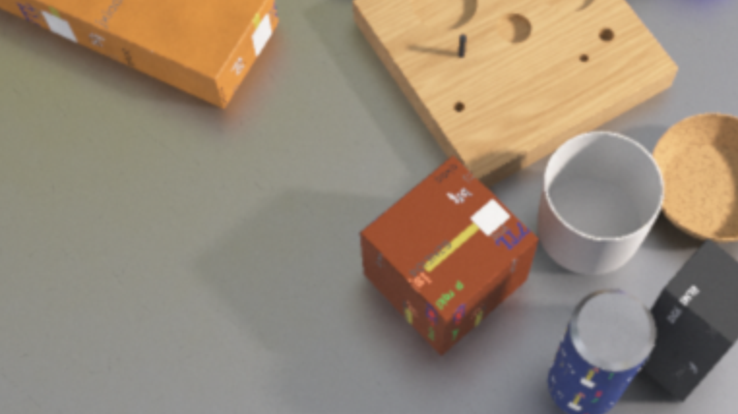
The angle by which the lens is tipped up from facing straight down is 24 degrees.
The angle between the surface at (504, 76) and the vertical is 90 degrees.
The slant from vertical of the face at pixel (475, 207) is 90 degrees.
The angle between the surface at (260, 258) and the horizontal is 0 degrees.
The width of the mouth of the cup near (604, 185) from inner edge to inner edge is 8.2 centimeters.
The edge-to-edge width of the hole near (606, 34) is 1.3 centimeters.
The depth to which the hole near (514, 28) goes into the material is 0.9 centimeters.
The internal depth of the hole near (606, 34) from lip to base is 1.3 centimeters.
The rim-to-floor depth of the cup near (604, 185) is 7.0 centimeters.
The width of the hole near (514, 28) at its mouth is 2.8 centimeters.
